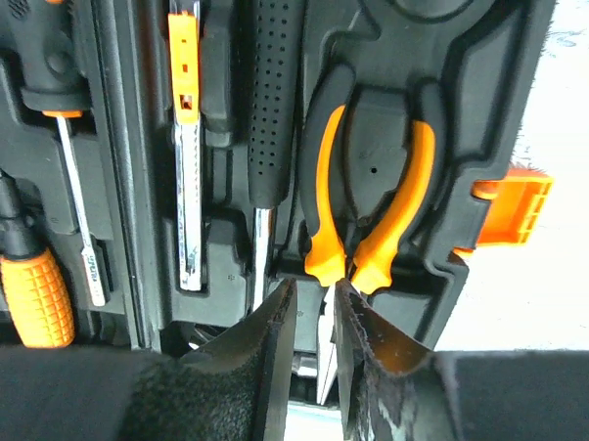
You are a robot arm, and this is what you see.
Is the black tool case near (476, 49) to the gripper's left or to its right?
Right

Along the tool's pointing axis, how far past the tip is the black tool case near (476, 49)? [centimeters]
5.8 cm

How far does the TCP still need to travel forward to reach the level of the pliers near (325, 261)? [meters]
0.023 m

